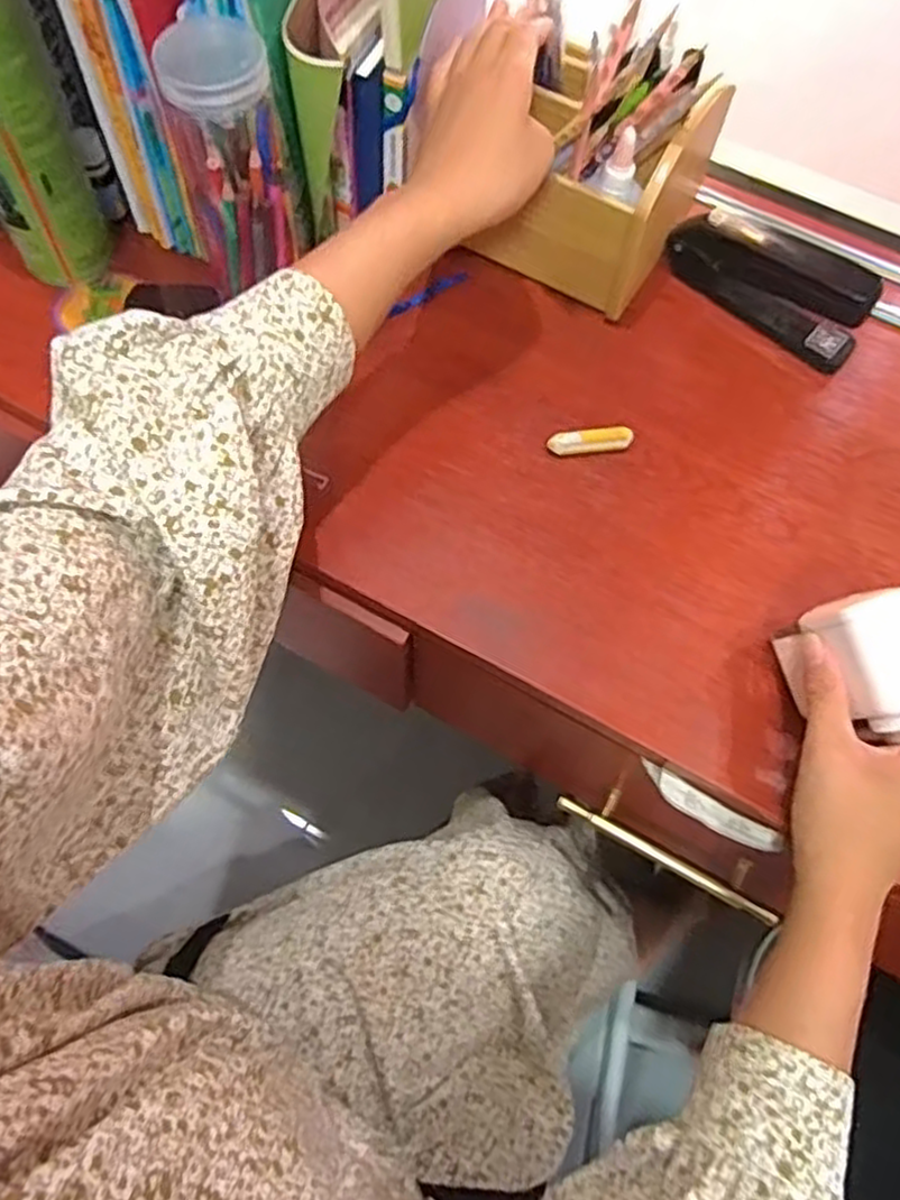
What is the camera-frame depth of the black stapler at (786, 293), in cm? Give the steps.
Opposite edges: (670, 233), (859, 327)
Physical size across the line of sight ≈ 15.5 cm
Size in pixels = √((859 - 670)² + (327 - 233)²) = 211 px
Focal length ≈ 780 px
Depth = focal length × physical size / size in pixels = 780 × 15.5 / 211 = 57.3 cm
